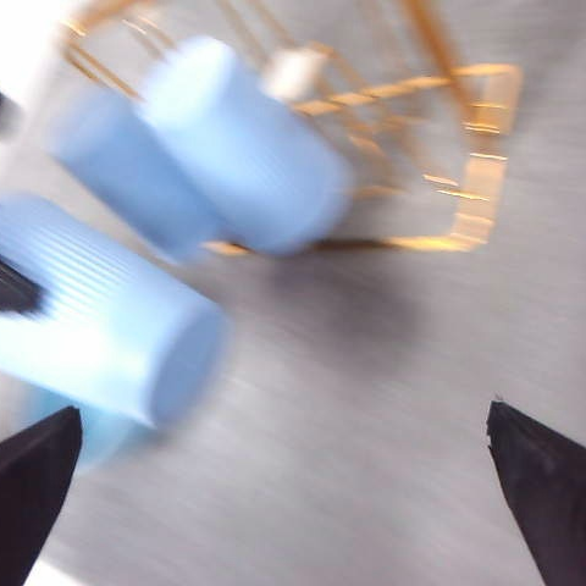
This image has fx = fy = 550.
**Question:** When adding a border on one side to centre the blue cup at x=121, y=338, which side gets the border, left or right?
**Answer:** Left.

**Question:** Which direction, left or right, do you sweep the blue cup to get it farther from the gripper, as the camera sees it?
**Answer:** Left.

